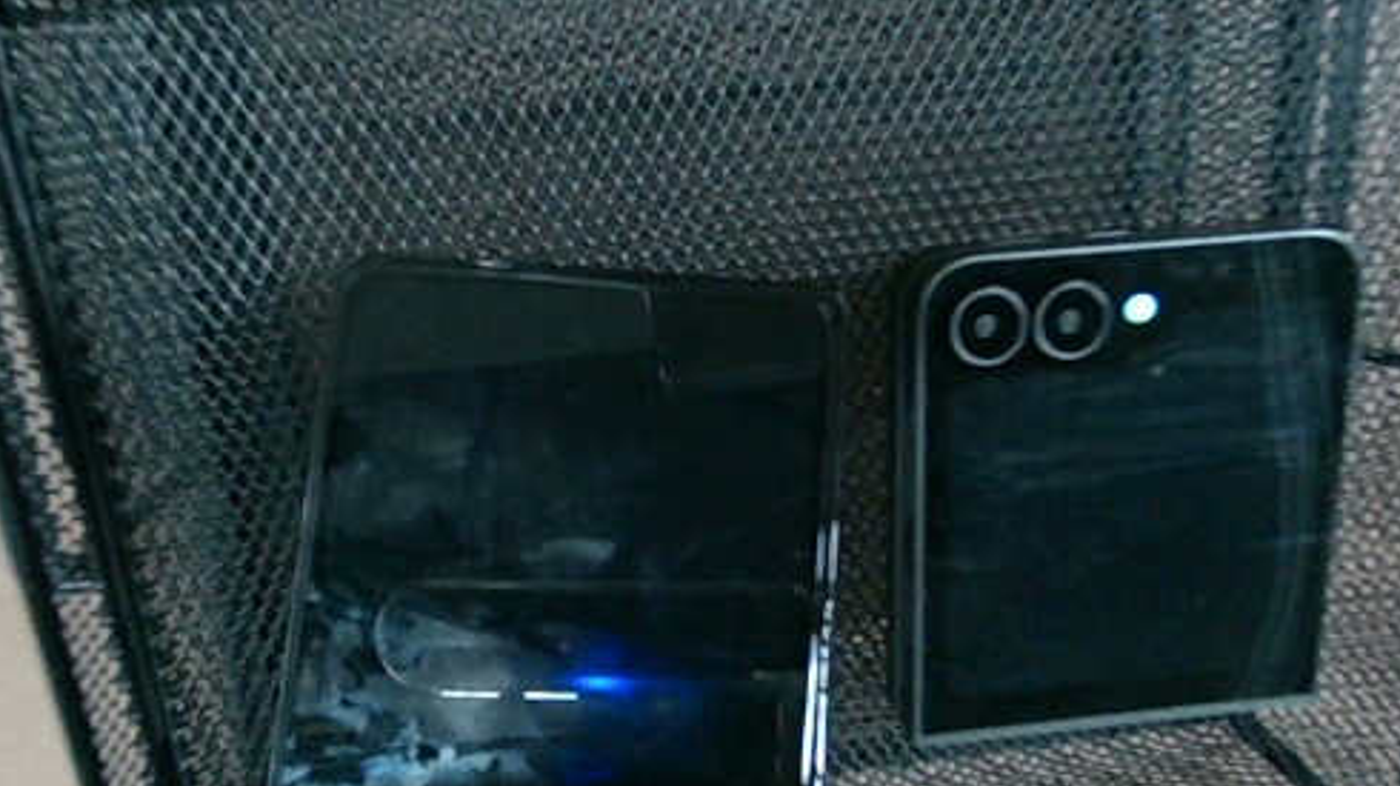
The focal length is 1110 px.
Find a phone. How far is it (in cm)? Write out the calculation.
Position in the image: (1121, 407)
Endpoints: (898, 485), (1332, 485)
Span in the image = 1332 − 898 = 434 px
Actual span ≈ 7.2 cm
Depth = focal length × actual span ÷ span in the image = 1110 × 7.2 ÷ 434 = 18.4 cm
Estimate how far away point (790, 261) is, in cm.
30.1
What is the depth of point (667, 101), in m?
0.286
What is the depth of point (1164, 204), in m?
0.302
